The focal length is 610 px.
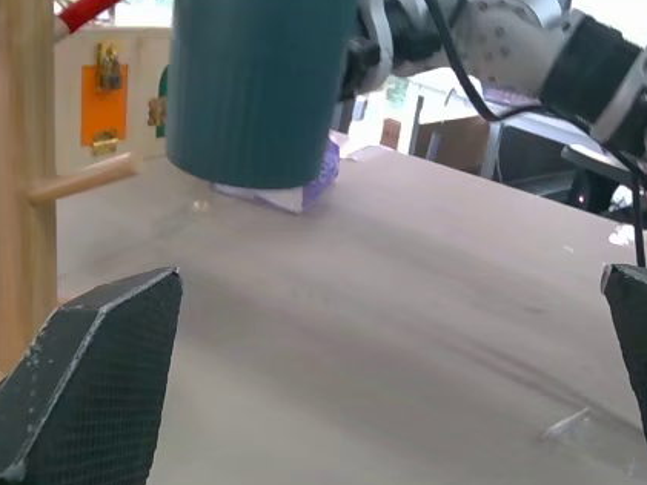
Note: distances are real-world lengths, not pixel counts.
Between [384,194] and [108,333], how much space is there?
22.52 inches

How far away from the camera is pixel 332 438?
0.297 m

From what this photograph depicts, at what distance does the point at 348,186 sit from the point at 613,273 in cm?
53.2

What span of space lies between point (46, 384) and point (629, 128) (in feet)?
1.095

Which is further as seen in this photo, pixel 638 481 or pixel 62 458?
pixel 638 481

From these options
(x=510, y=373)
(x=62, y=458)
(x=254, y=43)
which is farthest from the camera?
(x=510, y=373)

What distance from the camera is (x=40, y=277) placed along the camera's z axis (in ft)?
0.836

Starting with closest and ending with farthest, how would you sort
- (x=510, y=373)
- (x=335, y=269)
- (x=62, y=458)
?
1. (x=62, y=458)
2. (x=510, y=373)
3. (x=335, y=269)

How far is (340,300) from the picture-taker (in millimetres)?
420

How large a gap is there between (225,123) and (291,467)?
15.8cm

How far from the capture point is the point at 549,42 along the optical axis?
1.095 ft

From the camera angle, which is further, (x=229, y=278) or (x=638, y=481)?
(x=229, y=278)

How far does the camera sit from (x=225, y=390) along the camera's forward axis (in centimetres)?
31.5

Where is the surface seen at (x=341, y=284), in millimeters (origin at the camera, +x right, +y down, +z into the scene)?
(13, 31, 440)

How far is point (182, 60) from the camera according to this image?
0.877 ft

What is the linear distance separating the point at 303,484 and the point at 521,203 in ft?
1.709

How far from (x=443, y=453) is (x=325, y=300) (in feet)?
0.476

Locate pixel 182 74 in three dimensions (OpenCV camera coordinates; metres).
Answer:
(-0.062, -0.074, 0.270)

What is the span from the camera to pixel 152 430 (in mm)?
85

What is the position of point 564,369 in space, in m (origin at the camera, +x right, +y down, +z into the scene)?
(0.158, 0.083, 0.392)

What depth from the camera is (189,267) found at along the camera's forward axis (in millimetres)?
424

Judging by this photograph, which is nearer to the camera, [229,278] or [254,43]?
[254,43]

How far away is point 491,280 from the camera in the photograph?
49.0 cm
